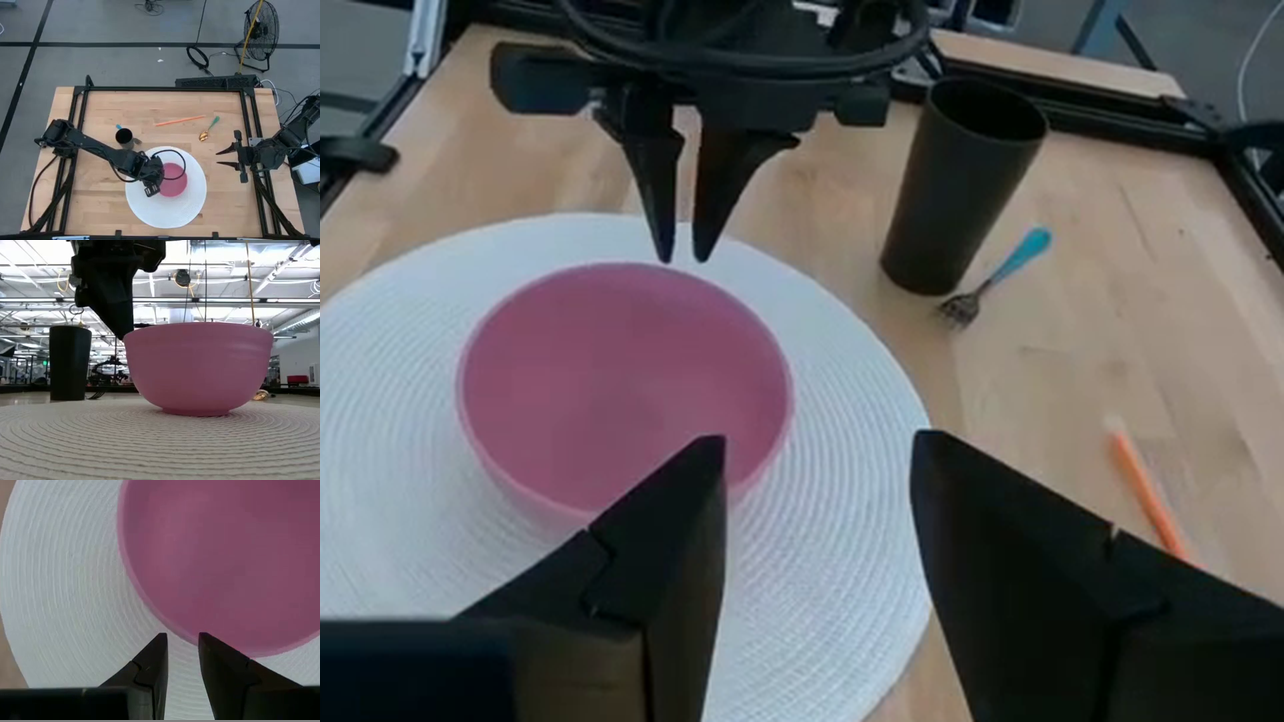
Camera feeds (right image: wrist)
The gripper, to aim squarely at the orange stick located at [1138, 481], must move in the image down.
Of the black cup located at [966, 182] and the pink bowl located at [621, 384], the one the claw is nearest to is the pink bowl.
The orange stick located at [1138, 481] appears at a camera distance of four hundred thirty-nine millimetres.
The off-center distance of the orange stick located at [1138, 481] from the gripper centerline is two hundred nineteen millimetres to the right.
